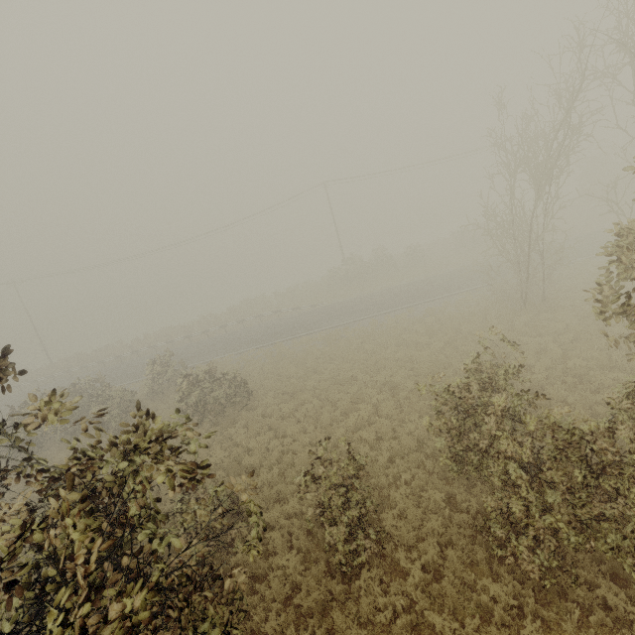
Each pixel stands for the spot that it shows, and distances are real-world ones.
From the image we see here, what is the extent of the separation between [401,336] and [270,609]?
14.4 meters

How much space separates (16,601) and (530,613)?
27.7ft

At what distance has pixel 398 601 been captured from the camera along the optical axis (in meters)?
6.90

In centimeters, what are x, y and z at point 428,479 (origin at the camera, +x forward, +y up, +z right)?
(983, -502, 342)

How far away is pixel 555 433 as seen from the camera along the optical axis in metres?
5.77

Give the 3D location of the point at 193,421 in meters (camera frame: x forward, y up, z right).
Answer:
(16.45, -5.37, -6.40)

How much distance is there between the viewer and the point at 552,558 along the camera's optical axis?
6.18 m

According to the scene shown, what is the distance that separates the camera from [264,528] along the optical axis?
4.70 meters

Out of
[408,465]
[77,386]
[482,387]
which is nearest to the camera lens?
[482,387]

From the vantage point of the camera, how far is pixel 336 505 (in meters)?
8.13

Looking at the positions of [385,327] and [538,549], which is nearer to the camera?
[538,549]

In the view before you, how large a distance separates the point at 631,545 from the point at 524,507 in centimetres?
150

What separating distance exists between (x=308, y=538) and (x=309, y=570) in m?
0.69

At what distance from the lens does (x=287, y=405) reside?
15.3 m

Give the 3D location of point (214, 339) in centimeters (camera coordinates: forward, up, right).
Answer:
(3203, -225, -1036)

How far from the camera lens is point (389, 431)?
39.4ft

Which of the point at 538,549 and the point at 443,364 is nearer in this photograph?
the point at 538,549

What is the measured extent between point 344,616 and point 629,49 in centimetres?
1828

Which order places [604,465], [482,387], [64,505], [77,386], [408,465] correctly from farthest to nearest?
[77,386] > [408,465] > [482,387] > [604,465] > [64,505]

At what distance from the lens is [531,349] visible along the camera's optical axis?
1472cm

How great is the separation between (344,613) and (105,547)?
704cm

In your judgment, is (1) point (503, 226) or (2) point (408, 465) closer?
(2) point (408, 465)
